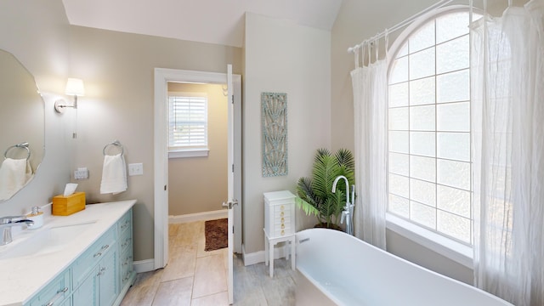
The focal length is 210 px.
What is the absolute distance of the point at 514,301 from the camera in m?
1.04

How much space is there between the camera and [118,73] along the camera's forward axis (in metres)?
2.15

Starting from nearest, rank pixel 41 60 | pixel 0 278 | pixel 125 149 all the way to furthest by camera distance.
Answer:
pixel 0 278 → pixel 41 60 → pixel 125 149

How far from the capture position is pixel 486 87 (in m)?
1.12

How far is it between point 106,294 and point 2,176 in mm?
1093

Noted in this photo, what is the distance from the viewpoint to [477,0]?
1250 mm

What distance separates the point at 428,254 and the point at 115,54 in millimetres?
3355

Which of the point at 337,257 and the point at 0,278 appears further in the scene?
the point at 337,257

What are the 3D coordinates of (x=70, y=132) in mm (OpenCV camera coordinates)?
(-1971, -204, 2029)

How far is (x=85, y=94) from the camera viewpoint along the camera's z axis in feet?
6.79

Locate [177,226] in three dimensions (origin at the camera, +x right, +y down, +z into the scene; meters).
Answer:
(-1.56, 1.21, 3.41)

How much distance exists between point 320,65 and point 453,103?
1.51 metres

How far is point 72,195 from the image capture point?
180 centimetres

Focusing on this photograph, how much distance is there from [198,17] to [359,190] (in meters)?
2.47

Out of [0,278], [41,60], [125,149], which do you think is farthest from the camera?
[125,149]

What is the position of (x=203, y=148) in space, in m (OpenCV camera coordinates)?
(-1.19, -0.08, 3.61)

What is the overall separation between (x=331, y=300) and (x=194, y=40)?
275cm

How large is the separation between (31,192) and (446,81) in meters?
3.26

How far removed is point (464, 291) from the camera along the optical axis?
110 cm

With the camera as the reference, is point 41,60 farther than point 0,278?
Yes

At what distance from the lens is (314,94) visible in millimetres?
2604

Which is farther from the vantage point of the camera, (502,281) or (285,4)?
(285,4)

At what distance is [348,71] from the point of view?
233 centimetres
